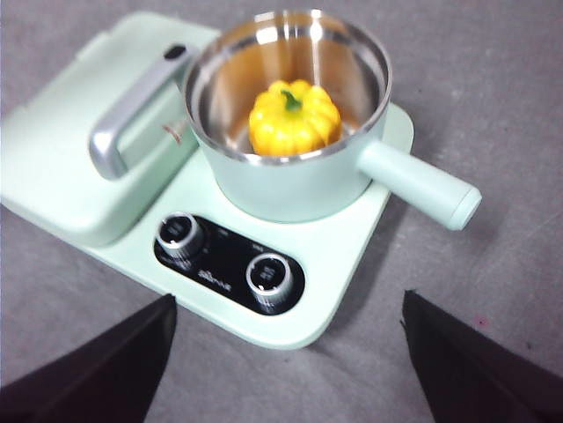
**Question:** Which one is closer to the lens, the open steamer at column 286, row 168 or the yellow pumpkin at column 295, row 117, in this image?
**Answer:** The open steamer is nearer.

